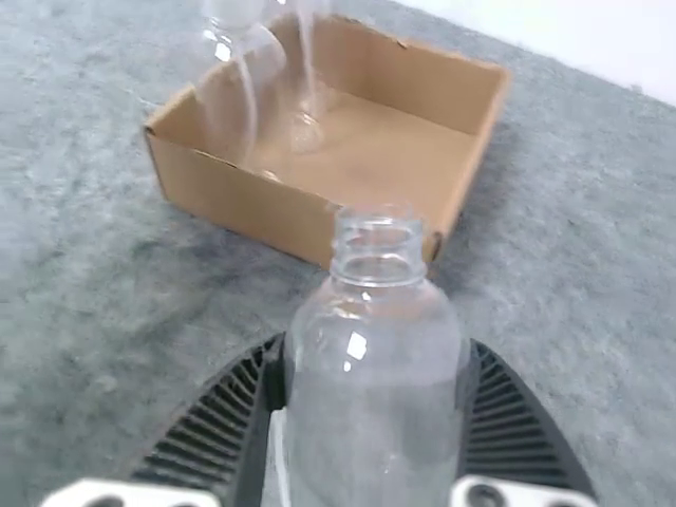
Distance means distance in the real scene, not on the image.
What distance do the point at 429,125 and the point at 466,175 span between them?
0.391 ft

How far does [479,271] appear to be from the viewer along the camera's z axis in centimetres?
26.0

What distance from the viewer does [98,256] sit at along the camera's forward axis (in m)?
0.243

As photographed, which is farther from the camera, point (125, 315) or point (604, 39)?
point (604, 39)

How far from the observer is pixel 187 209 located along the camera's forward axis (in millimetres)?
262

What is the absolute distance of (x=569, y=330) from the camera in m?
0.243

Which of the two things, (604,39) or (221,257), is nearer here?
(221,257)

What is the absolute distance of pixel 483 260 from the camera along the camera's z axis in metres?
0.265

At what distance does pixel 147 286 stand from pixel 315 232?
8.7 cm

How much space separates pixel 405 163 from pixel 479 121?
2.32 inches

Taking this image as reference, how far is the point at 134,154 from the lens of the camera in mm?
290

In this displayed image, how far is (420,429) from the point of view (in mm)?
108

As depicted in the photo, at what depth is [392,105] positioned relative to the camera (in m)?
0.339

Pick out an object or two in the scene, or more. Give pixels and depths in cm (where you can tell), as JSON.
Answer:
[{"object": "clear bottle", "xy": [372, 318]}, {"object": "cardboard box", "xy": [402, 136], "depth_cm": 32.3}]

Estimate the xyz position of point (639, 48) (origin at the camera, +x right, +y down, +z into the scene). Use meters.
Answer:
(0.225, -0.159, 0.368)

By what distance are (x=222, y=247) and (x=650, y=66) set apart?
355 millimetres

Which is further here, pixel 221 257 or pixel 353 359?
pixel 221 257

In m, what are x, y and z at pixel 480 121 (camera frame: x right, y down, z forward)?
(0.087, -0.088, 0.317)
